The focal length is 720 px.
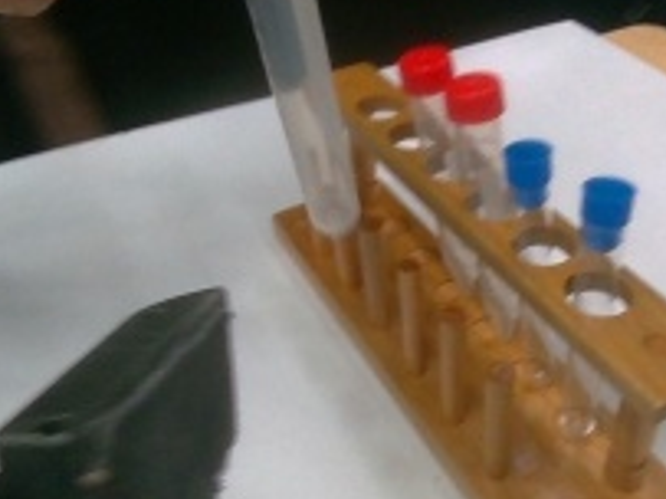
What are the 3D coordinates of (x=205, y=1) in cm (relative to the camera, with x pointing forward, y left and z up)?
(117.8, 19.2, 38.5)

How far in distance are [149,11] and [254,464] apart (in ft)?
3.372

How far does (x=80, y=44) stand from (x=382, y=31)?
503 millimetres

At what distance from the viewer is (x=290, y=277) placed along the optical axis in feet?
1.249

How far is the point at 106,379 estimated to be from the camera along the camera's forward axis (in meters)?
0.075

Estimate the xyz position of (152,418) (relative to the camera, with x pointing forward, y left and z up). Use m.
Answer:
(0.074, 0.018, -0.017)

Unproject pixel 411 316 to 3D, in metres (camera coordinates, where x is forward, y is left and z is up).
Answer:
(0.279, -0.032, -0.027)

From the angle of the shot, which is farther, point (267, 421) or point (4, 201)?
point (4, 201)

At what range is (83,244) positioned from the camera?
0.421m

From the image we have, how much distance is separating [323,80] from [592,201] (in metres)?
0.087

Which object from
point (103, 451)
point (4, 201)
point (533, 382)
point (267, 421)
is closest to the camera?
point (103, 451)

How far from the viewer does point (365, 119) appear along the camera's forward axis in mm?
328

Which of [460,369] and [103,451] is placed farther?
[460,369]

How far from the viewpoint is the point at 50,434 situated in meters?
0.068

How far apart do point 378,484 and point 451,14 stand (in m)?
1.249

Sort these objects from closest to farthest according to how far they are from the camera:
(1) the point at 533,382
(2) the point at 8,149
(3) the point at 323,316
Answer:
(1) the point at 533,382 → (3) the point at 323,316 → (2) the point at 8,149

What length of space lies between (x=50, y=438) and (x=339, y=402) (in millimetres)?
253

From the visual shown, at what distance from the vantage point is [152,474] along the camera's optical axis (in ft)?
0.244

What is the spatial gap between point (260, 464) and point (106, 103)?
109.0cm

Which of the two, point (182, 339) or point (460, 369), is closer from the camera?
point (182, 339)

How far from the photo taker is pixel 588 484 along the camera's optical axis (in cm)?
24.8

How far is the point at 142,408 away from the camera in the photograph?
7.2cm

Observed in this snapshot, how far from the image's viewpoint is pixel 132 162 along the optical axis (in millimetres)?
484
